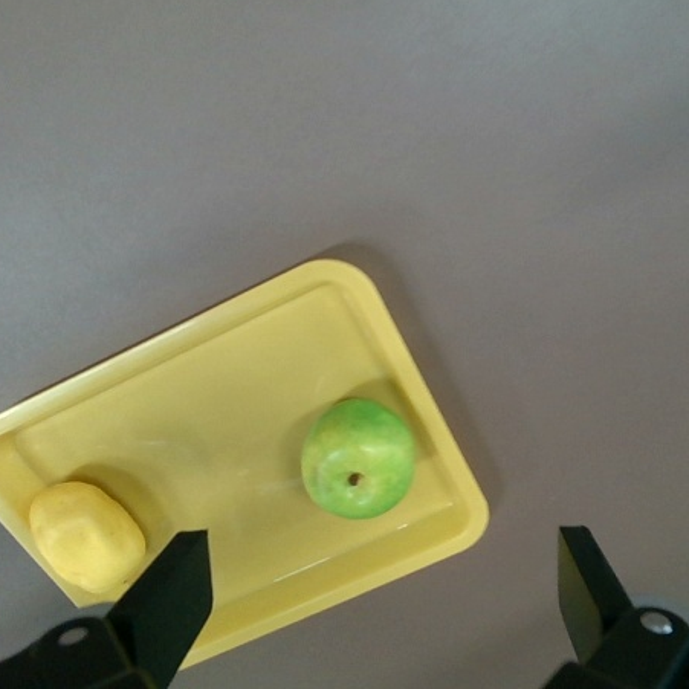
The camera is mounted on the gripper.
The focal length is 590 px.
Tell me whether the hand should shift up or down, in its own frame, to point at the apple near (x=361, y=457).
down
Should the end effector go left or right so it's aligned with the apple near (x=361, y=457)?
left
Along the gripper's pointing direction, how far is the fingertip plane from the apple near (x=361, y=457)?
23 centimetres
